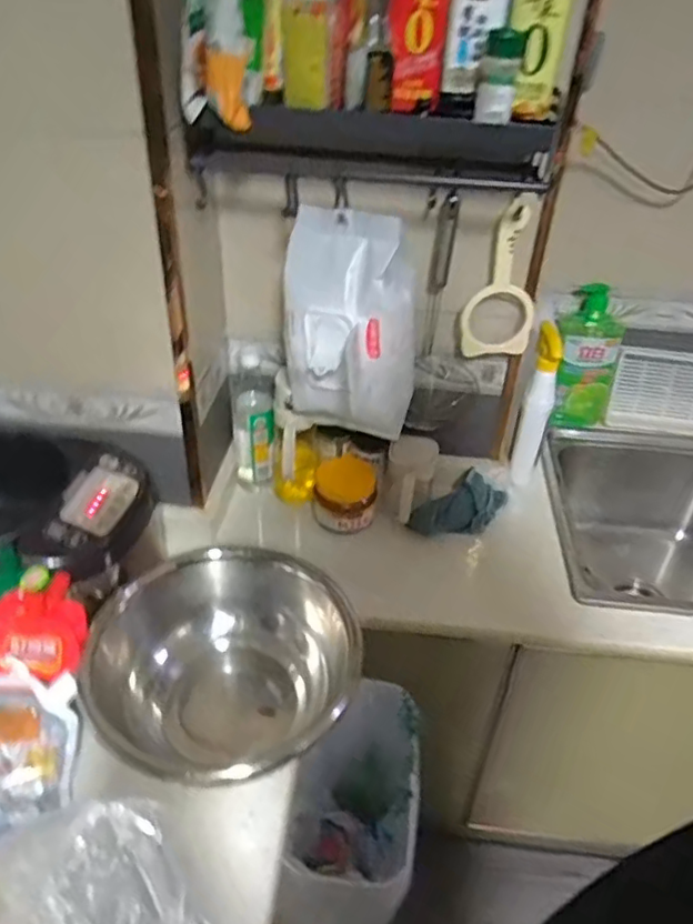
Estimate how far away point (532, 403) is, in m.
0.989
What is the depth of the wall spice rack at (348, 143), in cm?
71.2
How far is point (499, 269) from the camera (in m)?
0.835
